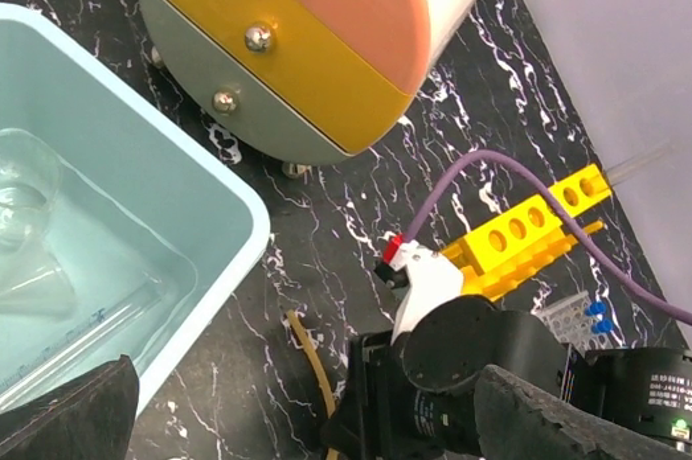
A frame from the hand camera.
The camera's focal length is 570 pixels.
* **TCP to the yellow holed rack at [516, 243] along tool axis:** 29.9 cm.
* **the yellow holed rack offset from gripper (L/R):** 19.4 cm right.
